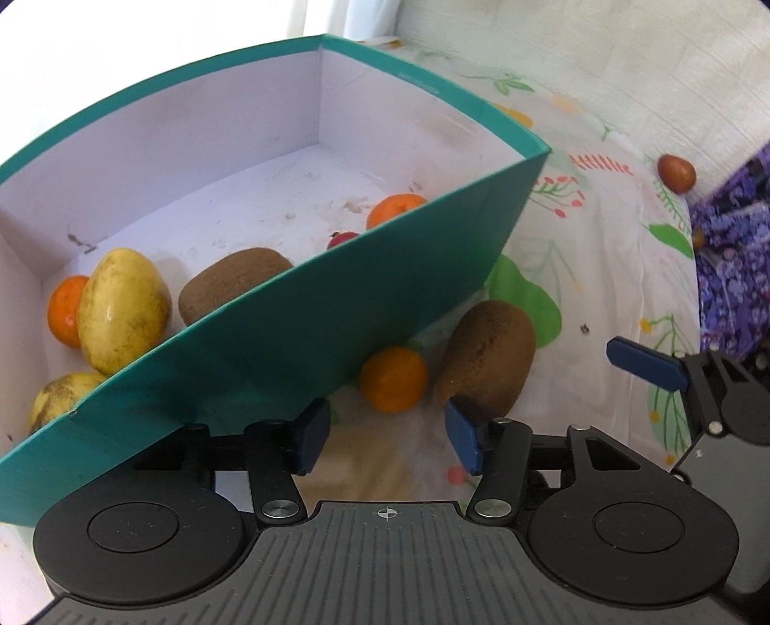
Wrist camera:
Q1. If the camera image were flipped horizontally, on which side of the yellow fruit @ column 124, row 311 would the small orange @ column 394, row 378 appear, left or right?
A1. left

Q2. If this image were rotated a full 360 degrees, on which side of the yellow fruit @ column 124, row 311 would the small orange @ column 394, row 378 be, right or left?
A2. right

